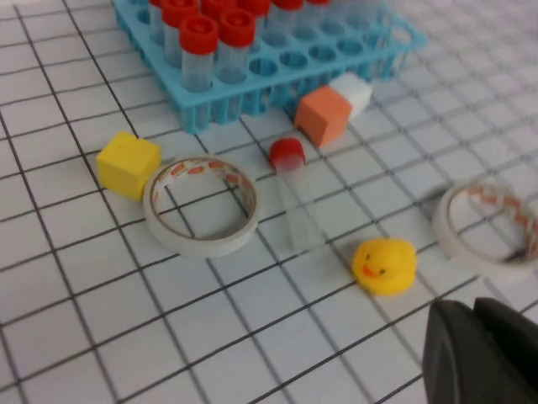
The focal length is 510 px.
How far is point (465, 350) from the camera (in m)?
0.088
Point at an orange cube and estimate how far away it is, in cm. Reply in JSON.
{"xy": [322, 117], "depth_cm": 45.0}
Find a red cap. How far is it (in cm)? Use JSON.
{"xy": [198, 38], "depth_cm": 38.0}
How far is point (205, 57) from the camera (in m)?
0.398
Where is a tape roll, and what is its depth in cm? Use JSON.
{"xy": [180, 243], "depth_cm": 37.7}
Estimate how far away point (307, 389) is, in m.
0.340
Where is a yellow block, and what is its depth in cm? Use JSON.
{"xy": [128, 160], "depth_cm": 39.2}
